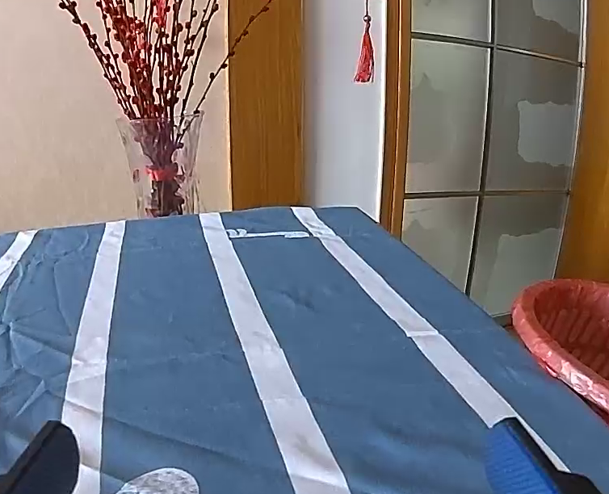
Compare the depth of the spot at pixel (206, 491) and the blue tablecloth located at (166, 361); which is closer to the camera? the spot at pixel (206, 491)
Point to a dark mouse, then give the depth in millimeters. This photo doesn't show any dark mouse.
